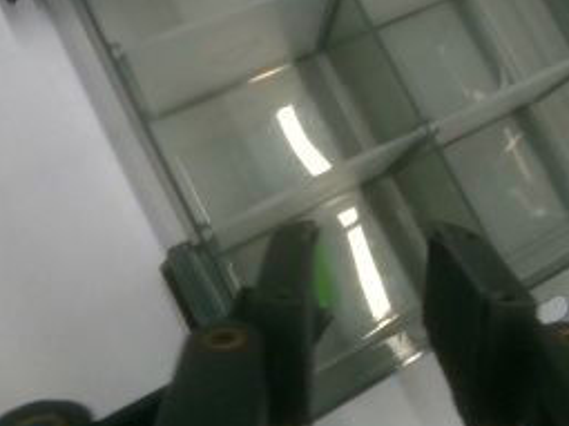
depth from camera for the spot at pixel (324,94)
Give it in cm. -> 16.4
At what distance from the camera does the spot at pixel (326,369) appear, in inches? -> 5.8
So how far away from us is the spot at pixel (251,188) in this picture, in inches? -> 6.2
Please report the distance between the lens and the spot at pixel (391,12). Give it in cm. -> 16.4
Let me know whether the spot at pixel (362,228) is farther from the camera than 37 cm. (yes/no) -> no
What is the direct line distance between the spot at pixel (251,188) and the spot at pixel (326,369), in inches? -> 2.4
